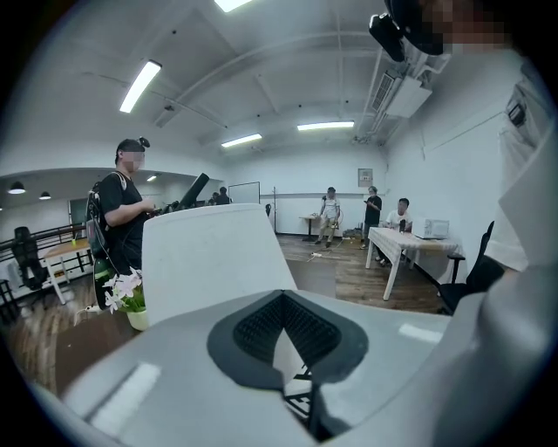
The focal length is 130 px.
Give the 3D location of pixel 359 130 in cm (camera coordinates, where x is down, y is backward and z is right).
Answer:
(-239.8, -261.0, 202.8)

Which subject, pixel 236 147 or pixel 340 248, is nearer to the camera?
pixel 340 248

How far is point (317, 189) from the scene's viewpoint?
369.7 cm

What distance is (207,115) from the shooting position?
2400 millimetres

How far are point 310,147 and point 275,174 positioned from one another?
133.4cm

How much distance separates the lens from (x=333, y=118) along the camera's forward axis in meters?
2.430

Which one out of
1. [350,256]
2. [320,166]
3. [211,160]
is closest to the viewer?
[350,256]

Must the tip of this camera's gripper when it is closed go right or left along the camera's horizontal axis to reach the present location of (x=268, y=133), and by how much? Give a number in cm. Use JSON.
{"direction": "left", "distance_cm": 30.8}

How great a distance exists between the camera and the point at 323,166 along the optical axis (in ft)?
11.551

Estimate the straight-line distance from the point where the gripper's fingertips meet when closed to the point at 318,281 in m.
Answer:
0.560

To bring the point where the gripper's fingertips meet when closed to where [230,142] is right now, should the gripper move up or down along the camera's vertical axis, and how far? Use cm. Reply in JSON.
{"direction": "up", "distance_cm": 222.4}

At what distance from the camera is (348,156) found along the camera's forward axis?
10.659ft

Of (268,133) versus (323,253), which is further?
(268,133)

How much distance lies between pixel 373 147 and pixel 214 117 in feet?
14.238

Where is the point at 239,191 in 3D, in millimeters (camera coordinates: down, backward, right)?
(-904, -3425, -1095)

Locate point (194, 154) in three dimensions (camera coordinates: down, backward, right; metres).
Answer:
(-2.224, -3.416, -2.659)

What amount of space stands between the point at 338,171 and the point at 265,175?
7.423 ft

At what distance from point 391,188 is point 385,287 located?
2743mm

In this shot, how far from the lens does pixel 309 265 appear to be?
75.8 cm

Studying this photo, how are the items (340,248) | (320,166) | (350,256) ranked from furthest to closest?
(320,166) > (340,248) > (350,256)

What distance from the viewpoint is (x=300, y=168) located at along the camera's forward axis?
3.750 metres

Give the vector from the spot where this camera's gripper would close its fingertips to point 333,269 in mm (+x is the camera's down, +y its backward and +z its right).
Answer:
(202, -592, 300)

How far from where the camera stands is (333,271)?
0.685 meters

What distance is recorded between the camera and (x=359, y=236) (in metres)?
3.446

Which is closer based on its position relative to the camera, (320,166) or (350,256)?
(350,256)

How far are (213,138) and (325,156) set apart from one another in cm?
347.9

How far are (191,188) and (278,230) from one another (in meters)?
3.882
